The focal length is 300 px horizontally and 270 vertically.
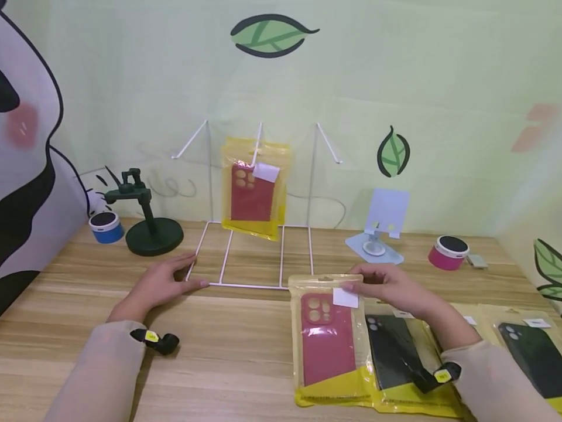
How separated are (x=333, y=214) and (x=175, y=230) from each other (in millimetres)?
377

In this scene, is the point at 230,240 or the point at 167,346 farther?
the point at 230,240

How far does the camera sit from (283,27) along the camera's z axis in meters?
0.484

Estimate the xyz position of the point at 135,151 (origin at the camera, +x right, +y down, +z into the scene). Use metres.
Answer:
(-0.313, -0.142, 0.636)

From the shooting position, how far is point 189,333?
49.6 centimetres

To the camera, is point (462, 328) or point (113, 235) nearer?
point (462, 328)

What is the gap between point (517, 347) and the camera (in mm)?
523

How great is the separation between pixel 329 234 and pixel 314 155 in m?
0.224

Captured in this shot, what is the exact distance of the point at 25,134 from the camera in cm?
49.3

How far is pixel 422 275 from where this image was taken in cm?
64.5

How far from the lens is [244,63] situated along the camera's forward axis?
0.522 meters

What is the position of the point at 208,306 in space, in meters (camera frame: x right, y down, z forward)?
(-0.130, 0.191, 0.540)

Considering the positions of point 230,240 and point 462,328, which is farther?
point 230,240

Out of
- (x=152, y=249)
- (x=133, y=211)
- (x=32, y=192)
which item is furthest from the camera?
(x=133, y=211)

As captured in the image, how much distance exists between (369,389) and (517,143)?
549 mm

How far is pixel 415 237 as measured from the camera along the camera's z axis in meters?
0.760

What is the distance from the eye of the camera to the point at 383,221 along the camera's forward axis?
0.654 metres

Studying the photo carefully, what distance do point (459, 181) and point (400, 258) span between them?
218 millimetres

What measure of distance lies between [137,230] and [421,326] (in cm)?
60.7

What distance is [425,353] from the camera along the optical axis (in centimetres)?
49.7

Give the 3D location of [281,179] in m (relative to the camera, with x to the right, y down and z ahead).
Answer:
(-0.001, -0.058, 0.510)

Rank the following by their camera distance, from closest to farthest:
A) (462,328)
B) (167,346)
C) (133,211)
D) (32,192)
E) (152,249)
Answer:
(462,328) → (167,346) → (32,192) → (152,249) → (133,211)

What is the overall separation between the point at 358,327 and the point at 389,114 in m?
0.421
